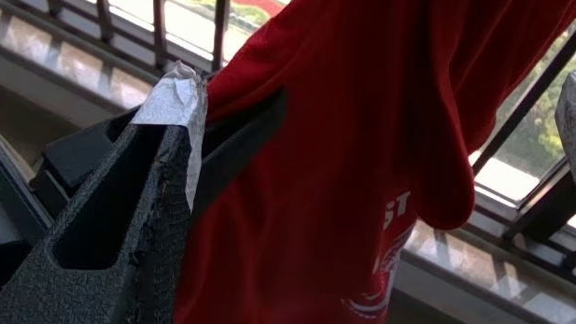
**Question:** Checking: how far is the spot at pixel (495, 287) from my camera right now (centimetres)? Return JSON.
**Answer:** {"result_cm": 121.8}

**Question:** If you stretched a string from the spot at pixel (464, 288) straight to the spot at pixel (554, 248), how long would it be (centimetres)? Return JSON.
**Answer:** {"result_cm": 20.6}

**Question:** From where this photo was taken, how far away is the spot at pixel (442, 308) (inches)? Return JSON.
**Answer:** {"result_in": 52.8}

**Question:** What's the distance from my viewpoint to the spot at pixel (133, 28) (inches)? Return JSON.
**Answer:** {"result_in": 53.8}

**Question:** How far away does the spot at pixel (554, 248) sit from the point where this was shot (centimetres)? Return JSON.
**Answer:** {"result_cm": 122.4}

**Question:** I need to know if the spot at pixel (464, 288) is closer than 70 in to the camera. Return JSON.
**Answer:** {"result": true}

